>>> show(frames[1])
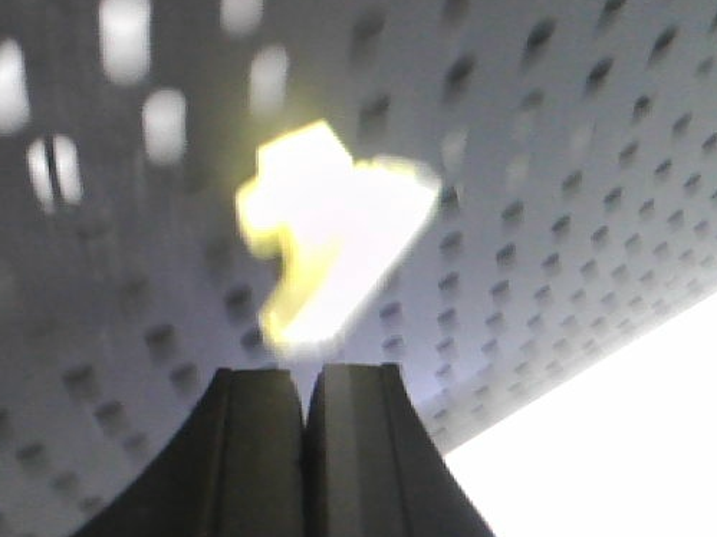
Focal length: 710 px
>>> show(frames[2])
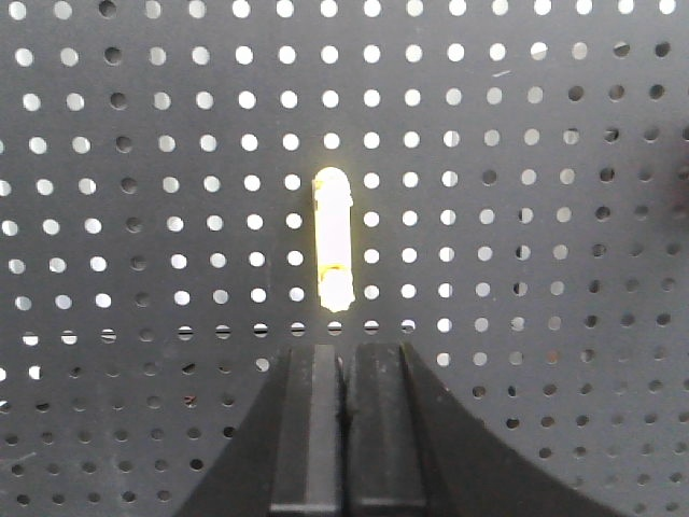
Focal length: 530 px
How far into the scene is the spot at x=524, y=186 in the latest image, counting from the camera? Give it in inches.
Somewhere near 9 inches.
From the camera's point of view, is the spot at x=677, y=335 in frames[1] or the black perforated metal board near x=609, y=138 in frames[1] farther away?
Looks like the spot at x=677, y=335 in frames[1].
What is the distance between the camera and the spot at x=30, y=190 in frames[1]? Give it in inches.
Estimated at 4 inches.
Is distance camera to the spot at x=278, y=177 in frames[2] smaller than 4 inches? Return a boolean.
false
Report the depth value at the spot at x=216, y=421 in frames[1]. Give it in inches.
Approximately 4 inches.
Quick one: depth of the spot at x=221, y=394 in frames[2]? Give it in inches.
It's 9 inches away.
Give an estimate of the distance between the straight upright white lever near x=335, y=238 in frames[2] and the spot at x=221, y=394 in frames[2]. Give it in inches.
4 inches or so.
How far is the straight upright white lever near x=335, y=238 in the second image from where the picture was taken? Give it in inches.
I'd estimate 8 inches.
